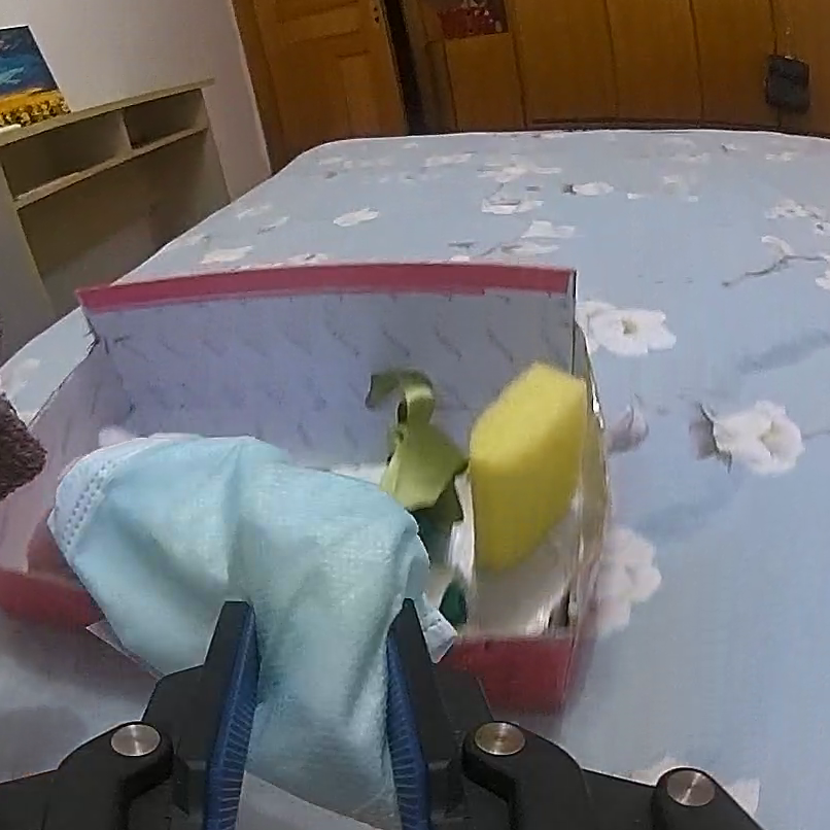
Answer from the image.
Relative to the camera, the light blue face mask sits at a depth of 13.8 centimeters.
The actual distance between the yellow sponge at (529, 437) and the light blue face mask at (169, 529) is close to 13.4 centimeters.
A ruler laid along the yellow sponge would read about 8.1 centimeters.
